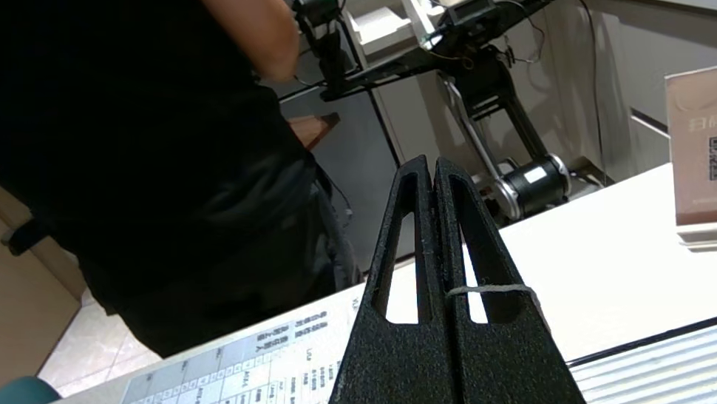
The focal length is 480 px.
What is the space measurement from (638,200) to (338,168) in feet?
4.27

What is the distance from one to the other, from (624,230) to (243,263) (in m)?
0.45

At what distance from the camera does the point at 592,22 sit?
1345 millimetres

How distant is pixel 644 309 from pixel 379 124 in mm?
1371

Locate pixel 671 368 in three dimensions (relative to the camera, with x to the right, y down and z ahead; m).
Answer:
(0.124, 0.066, 0.182)

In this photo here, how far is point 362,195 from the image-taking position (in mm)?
1794

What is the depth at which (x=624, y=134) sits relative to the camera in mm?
1417

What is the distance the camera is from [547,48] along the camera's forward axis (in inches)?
63.66

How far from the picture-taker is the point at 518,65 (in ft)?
5.33

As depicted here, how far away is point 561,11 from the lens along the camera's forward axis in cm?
146.1

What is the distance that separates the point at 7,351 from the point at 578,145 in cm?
229.6

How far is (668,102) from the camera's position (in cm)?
36.7

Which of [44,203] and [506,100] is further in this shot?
[506,100]

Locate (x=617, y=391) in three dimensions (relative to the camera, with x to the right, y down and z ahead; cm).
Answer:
(10.3, 7.5, 18.4)

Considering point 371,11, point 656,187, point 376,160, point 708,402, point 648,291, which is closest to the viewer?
point 708,402

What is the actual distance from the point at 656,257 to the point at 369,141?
1.34 metres

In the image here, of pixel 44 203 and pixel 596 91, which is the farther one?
pixel 596 91

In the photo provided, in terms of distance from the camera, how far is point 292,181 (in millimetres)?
647

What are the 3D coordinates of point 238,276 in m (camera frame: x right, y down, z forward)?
(-0.156, 0.098, 0.647)

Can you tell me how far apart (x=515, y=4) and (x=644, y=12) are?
0.30m

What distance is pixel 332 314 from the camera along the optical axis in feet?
1.72

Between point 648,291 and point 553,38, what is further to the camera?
point 553,38

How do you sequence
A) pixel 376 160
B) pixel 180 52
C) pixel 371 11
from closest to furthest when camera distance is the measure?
pixel 180 52 < pixel 376 160 < pixel 371 11
